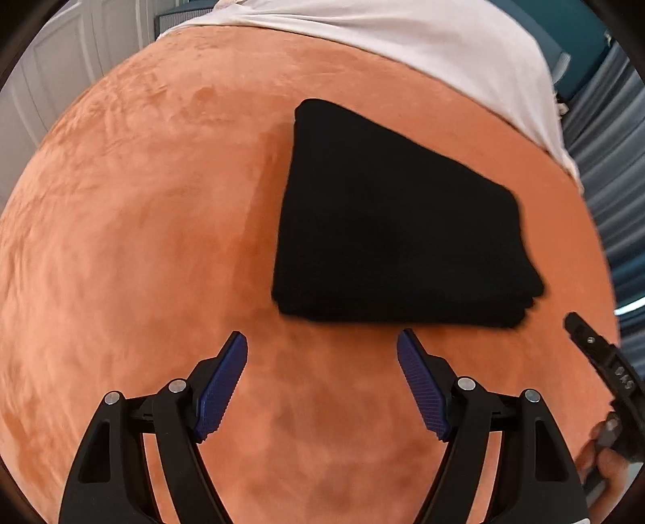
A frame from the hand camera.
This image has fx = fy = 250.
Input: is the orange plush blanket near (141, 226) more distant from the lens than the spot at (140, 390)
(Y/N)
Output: Y
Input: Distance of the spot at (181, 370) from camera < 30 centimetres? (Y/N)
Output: Y
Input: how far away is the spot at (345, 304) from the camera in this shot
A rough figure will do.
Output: 15 centimetres
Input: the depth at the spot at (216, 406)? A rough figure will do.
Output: 7 centimetres
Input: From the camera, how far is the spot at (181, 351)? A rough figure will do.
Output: 15 centimetres
